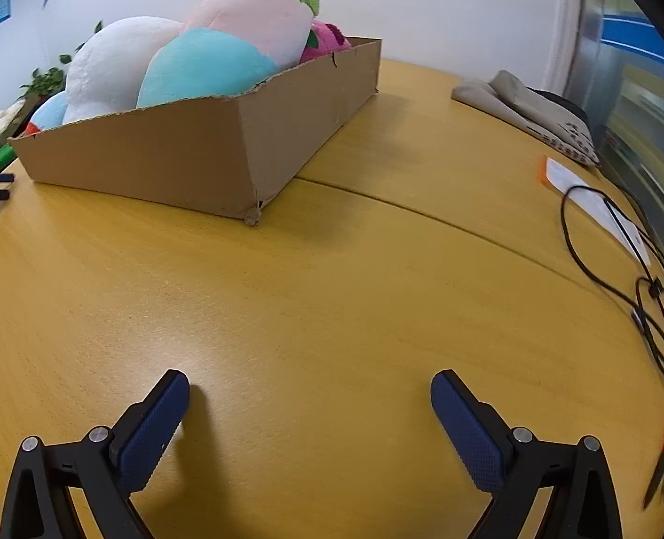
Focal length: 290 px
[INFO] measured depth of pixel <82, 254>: 156 millimeters
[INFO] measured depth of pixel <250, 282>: 147 millimeters
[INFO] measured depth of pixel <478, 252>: 171 millimeters
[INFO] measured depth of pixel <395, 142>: 262 millimeters
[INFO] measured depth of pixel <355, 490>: 87 millimeters
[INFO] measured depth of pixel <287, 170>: 190 millimeters
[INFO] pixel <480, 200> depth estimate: 209 millimeters
